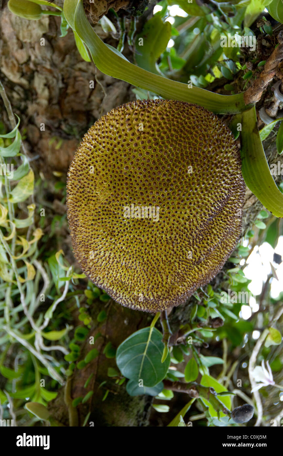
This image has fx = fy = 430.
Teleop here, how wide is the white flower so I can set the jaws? Around 4.3 centimeters across.
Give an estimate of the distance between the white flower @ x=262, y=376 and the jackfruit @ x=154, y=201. Around 49.9 centimeters, point to point.
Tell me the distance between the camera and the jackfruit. Looks like 61.6 centimeters.
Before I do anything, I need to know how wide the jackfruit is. Something like 31.4 centimeters.
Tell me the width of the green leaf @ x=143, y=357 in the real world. Something like 10.0 centimeters.
